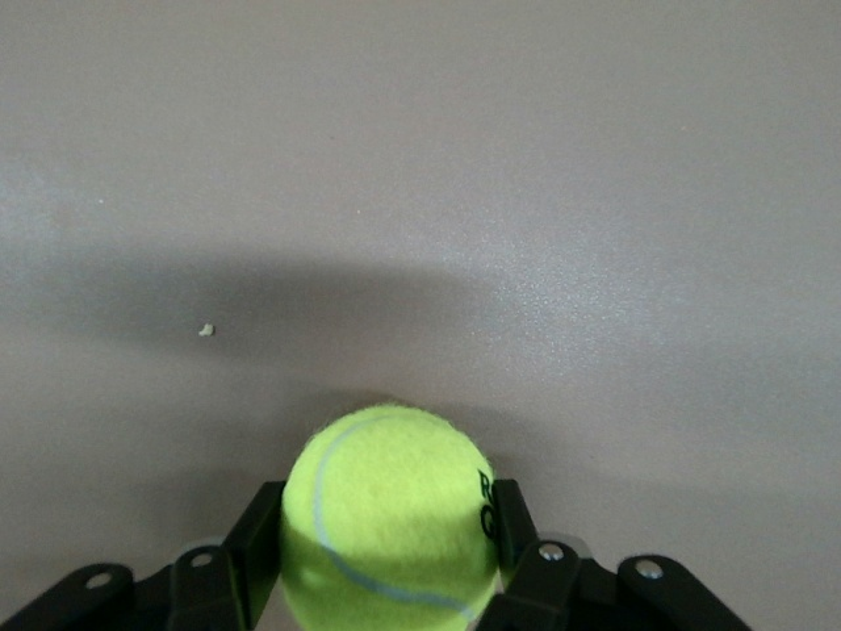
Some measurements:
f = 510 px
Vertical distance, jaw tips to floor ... 0.02 m
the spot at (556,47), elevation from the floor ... 0.00 m
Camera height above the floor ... 0.18 m
